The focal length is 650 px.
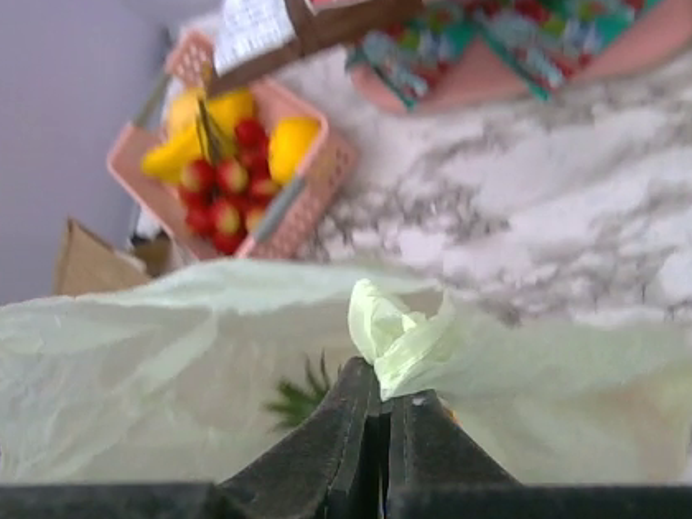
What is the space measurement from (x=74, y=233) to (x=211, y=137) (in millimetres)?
190

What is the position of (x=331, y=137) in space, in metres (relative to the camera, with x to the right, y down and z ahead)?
(-0.013, -0.125, 0.680)

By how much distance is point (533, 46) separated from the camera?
23.18 inches

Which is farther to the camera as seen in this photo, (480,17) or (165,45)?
(165,45)

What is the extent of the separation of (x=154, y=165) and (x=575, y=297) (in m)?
0.547

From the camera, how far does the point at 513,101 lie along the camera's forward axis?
2.135 feet

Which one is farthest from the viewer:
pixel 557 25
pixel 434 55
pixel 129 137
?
pixel 129 137

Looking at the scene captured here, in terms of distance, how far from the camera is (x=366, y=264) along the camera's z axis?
699 millimetres

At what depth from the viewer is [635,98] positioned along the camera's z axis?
1.898 feet

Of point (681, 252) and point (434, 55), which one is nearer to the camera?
point (681, 252)

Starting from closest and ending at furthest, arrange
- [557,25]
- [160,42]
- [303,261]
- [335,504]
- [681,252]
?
[335,504] → [681,252] → [557,25] → [303,261] → [160,42]

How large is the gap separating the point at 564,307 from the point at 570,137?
0.165 meters

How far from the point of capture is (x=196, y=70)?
33.70 inches

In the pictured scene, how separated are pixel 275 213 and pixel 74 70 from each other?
0.446m

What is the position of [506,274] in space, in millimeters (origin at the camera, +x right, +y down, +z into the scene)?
(153, 14, 606)

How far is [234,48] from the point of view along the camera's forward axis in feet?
1.524

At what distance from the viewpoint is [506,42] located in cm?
60.9

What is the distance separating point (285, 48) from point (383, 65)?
244 mm

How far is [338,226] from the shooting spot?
2.411ft

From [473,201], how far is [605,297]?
167 mm

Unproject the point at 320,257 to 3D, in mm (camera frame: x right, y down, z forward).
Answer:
(-27, -1, 735)

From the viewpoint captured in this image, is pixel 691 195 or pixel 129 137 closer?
pixel 691 195

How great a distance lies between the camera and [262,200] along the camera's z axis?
0.766m
